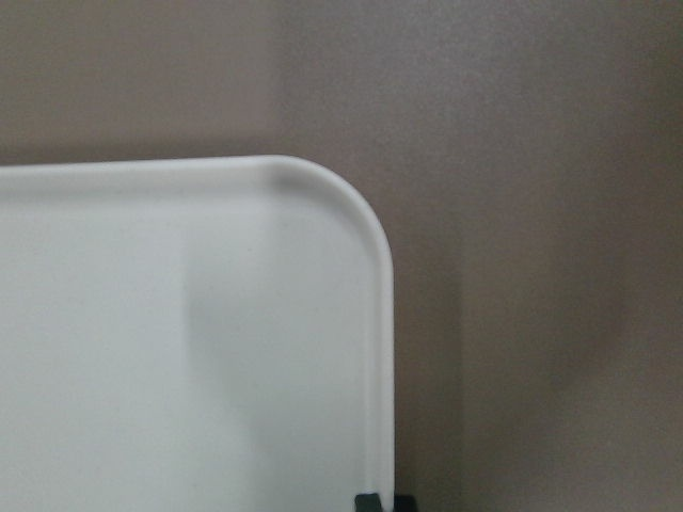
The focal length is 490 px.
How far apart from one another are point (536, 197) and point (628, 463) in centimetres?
8.3

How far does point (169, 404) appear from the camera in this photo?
159 millimetres

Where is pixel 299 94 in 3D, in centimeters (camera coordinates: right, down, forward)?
(-1.3, -4.9, 15.1)

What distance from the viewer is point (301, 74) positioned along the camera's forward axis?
15.1 cm

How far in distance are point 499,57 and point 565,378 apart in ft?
0.315

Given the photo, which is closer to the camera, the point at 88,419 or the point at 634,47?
the point at 634,47

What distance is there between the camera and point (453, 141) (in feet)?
0.479

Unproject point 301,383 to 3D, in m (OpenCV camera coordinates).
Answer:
(-0.013, 0.040, 0.154)

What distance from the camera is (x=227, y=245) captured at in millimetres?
156

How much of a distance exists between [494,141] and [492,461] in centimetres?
9.6

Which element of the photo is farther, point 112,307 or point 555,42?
point 112,307

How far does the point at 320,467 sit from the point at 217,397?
0.039 metres

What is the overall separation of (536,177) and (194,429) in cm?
13.1

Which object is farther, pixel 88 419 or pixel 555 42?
pixel 88 419

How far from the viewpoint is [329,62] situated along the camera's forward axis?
14.9 cm

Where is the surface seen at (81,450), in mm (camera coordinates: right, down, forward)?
(-86, 65, 163)

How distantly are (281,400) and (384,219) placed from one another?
0.214 feet

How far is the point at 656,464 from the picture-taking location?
0.143 metres

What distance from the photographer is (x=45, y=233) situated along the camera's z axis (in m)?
0.163

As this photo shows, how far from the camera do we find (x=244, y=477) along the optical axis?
0.156 metres

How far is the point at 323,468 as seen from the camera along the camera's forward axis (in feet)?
0.505
